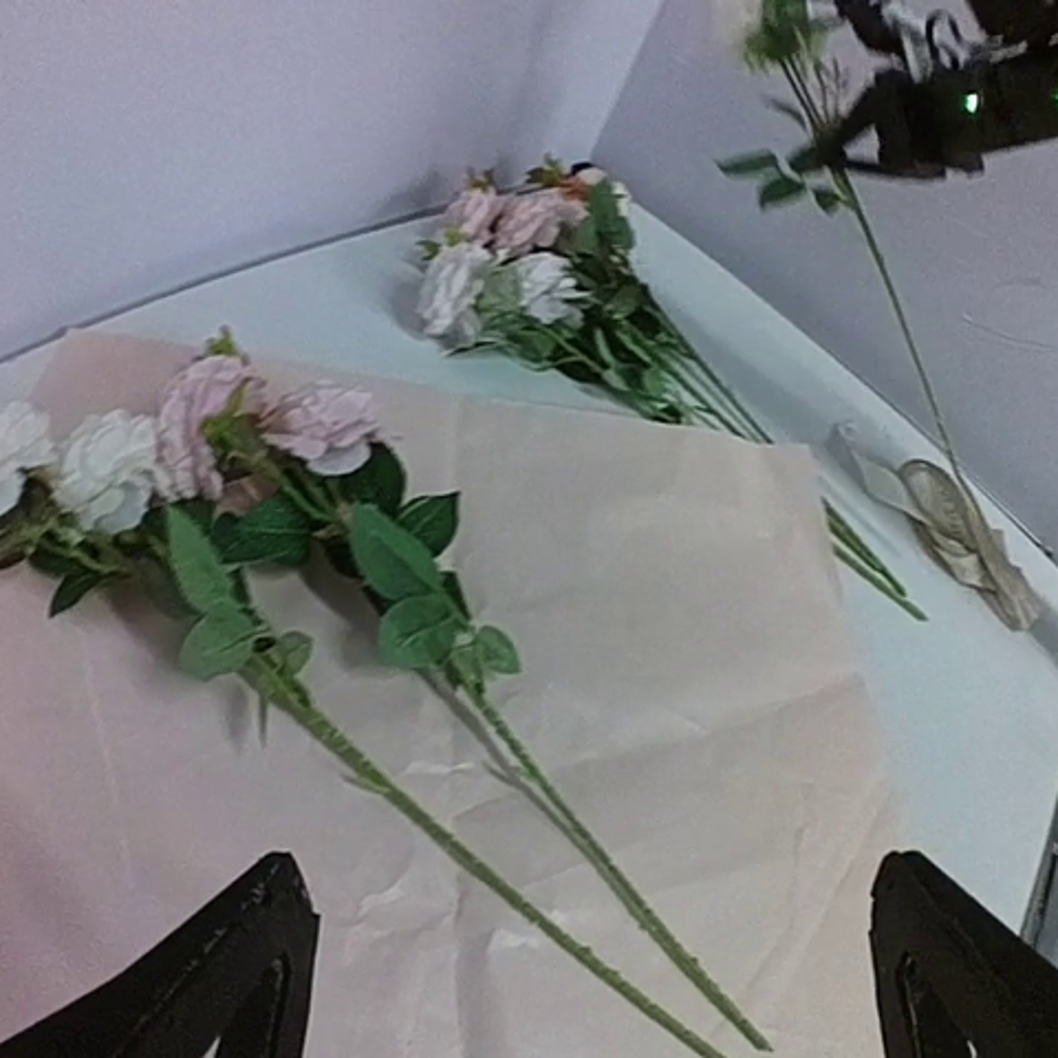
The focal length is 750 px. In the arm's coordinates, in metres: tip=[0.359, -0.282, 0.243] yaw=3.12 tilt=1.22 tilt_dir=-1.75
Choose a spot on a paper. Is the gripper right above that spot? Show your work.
Paper: pixel (98, 787)
Going straight down, the gripper lands at: (376, 1009)
Gap right in the image ≈ -0.134 m
Gap up in the image ≈ 0.066 m
Image right, in the arm's axes = (cos(yaw), sin(yaw)) = (cos(3.12), sin(3.12)) = (-1.000, 0.022)
Image up, in the arm's axes = (-sin(yaw), cos(yaw)) = (-0.022, -1.000)
Move = gap right × image right + gap up × image up = -0.134 × (-1.000, 0.022) + 0.066 × (-0.022, -1.000) = (0.133, -0.069) m
New position = tip + move = (0.359, -0.282) + (0.133, -0.069) = (0.492, -0.351) m
Distance to move = √(0.133² + (-0.069)²) = 0.150 m
Lined up (within 0.02 m)? 0.150 ≥ 0.02, so no
